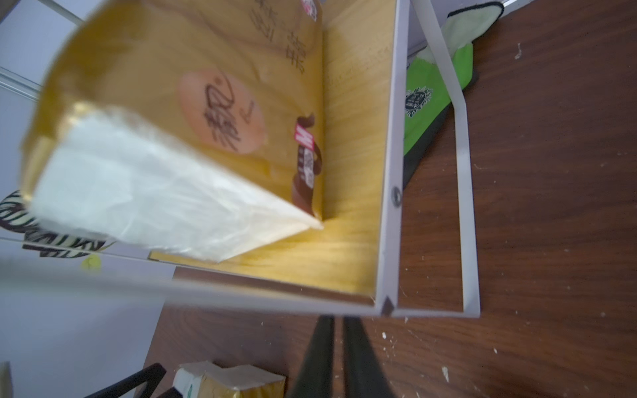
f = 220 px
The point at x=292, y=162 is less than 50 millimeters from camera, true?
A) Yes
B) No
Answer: B)
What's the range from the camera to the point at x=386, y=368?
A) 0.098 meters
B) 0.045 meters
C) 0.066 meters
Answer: C)
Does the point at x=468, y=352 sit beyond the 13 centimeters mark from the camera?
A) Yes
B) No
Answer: A)
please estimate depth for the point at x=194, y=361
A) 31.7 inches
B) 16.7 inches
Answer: B)
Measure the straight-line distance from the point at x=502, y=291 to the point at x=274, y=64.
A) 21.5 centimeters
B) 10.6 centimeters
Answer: A)
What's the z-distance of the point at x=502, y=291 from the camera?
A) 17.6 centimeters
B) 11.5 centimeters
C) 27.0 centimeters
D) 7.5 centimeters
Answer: A)
